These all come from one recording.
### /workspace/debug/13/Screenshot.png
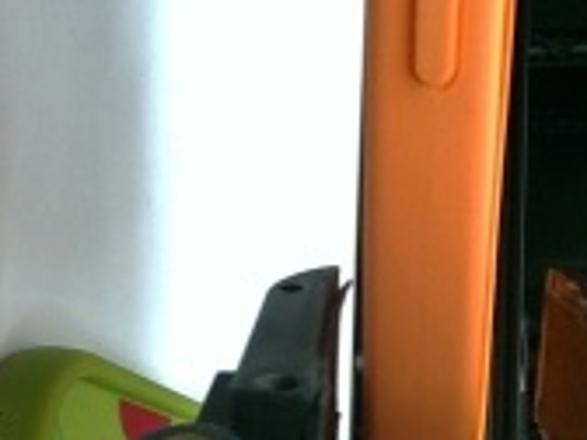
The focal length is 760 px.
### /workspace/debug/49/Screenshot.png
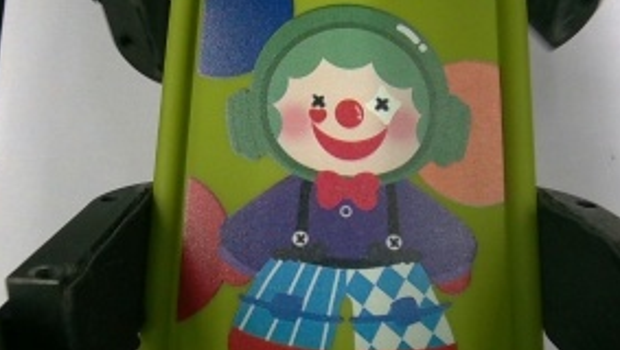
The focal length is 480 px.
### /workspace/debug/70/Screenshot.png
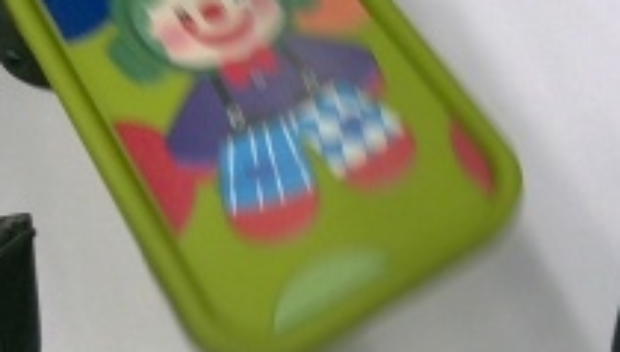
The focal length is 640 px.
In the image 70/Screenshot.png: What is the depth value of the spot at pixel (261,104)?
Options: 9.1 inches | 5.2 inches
5.2 inches
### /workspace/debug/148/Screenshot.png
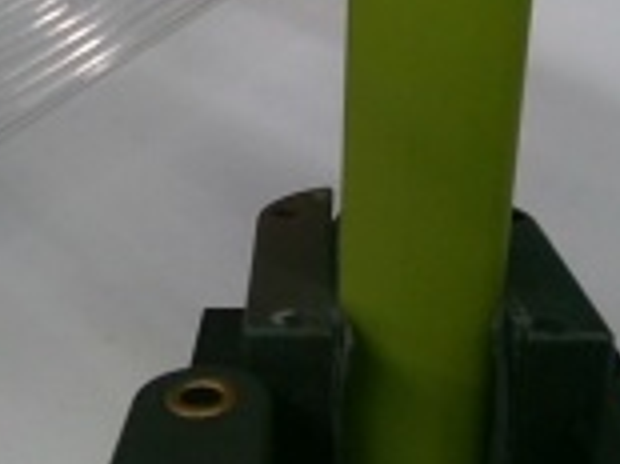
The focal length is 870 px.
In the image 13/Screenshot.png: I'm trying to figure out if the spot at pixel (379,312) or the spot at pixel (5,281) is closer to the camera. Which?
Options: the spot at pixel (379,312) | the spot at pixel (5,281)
the spot at pixel (379,312)
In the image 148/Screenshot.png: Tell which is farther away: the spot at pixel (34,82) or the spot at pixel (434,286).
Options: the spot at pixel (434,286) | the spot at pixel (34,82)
the spot at pixel (34,82)
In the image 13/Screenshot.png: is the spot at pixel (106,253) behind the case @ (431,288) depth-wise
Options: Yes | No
Yes
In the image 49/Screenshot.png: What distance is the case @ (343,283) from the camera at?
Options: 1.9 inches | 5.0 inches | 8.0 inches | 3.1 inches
3.1 inches
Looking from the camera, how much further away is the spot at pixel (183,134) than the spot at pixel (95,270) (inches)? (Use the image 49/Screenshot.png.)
0.8 inches.
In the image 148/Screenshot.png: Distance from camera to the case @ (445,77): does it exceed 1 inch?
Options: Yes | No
Yes
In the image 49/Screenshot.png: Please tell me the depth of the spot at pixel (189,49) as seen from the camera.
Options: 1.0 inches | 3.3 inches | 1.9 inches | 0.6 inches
3.3 inches
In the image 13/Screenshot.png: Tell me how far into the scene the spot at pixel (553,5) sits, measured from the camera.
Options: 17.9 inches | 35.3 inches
35.3 inches
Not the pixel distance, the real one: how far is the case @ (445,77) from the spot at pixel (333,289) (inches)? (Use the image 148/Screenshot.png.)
0.9 inches.
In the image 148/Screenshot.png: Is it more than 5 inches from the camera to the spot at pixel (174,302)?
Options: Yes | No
Yes
